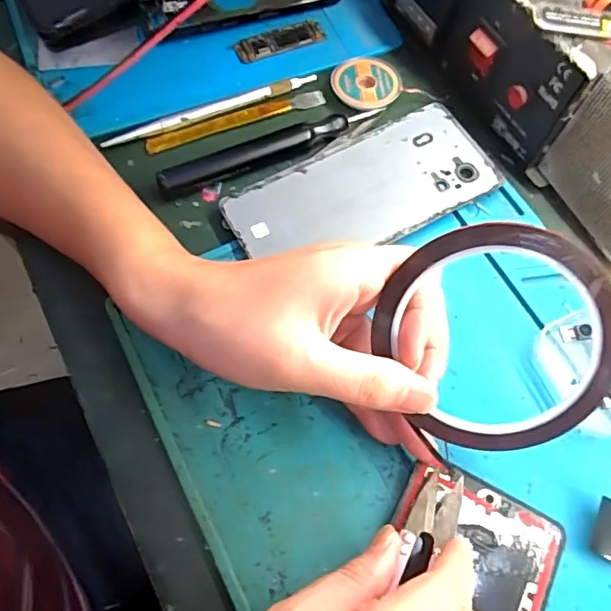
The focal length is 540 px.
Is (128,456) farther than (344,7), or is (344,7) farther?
(344,7)

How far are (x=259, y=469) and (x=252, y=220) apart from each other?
5.55 inches

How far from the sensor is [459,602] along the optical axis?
0.645ft

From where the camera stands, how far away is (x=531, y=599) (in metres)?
0.241

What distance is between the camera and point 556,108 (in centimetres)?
29.5

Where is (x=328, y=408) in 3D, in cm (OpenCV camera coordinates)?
(1.2, 5.4, 28.2)

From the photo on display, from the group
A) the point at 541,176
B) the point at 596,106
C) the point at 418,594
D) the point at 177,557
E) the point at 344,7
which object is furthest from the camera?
the point at 344,7

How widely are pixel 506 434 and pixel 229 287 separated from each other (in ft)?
0.444

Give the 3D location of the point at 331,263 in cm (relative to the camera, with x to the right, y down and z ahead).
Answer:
(1.1, -1.7, 22.2)

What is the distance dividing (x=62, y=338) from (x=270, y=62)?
0.227m

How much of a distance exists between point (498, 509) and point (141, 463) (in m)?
0.175

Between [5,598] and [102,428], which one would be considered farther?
[5,598]

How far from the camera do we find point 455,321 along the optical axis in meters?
0.302

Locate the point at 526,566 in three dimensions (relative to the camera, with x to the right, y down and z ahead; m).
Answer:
(0.101, 0.119, 0.247)

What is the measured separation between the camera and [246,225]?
12.47 inches

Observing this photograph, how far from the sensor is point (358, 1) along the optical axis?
400 millimetres

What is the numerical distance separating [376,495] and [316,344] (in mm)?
93

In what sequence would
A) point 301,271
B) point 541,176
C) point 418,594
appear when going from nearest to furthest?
point 418,594, point 301,271, point 541,176

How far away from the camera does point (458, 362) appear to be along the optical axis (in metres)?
0.294

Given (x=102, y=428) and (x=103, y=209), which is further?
(x=102, y=428)

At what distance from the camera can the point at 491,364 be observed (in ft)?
0.967

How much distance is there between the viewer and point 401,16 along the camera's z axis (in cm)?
36.9

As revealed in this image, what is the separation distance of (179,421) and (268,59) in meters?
0.251
